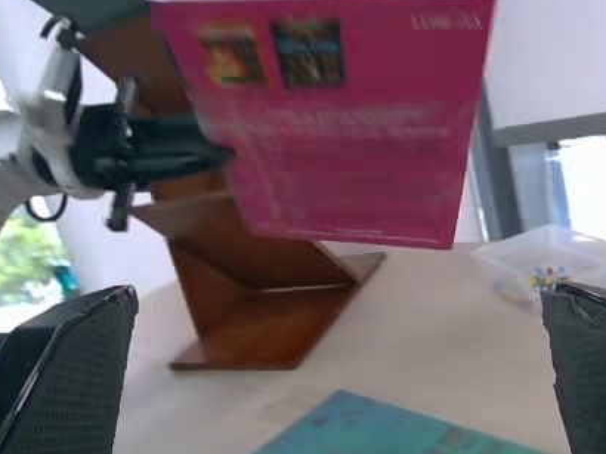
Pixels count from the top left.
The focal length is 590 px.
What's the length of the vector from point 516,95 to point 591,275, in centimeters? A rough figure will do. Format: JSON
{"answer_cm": 39}

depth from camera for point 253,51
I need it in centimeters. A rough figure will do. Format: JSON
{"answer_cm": 33}

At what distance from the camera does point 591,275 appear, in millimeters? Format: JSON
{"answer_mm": 578}

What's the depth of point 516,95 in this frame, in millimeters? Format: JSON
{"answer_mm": 881}

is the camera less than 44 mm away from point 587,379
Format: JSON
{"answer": false}

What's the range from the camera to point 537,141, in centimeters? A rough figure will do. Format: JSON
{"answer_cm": 88}

